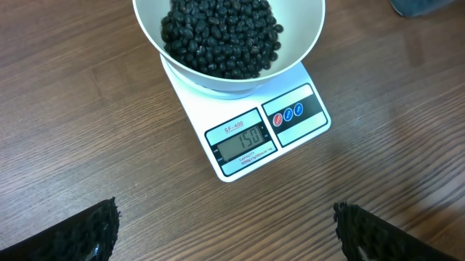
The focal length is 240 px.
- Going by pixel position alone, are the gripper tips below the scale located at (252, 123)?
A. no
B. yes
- B. yes
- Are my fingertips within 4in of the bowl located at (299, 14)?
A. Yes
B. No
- B. No
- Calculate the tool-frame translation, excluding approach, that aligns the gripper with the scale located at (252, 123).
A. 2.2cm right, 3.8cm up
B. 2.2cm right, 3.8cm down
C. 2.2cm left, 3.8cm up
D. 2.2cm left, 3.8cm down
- B. 2.2cm right, 3.8cm down
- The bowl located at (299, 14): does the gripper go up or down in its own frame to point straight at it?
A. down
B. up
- B. up
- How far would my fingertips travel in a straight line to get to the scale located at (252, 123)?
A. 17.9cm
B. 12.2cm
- A. 17.9cm
